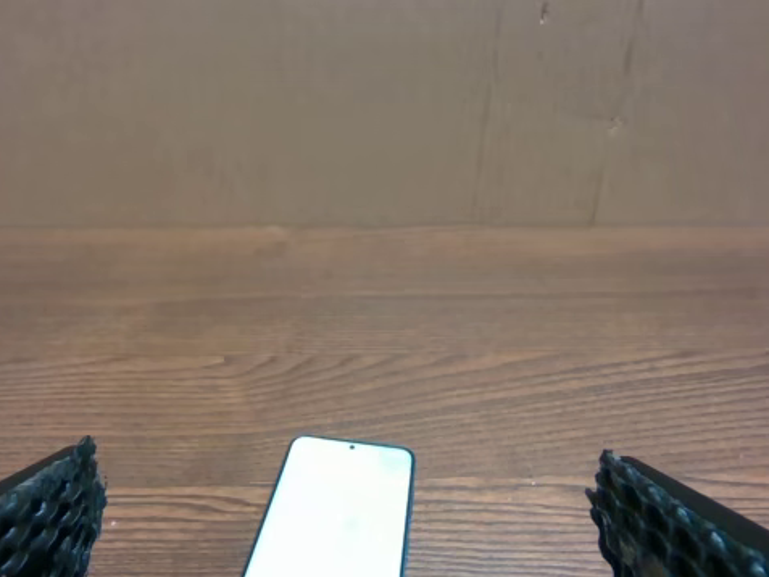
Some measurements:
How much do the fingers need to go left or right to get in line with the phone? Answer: 1.0 cm left.
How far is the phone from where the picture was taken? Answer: 26.3 cm.
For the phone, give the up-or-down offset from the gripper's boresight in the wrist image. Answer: 15.4 cm down.
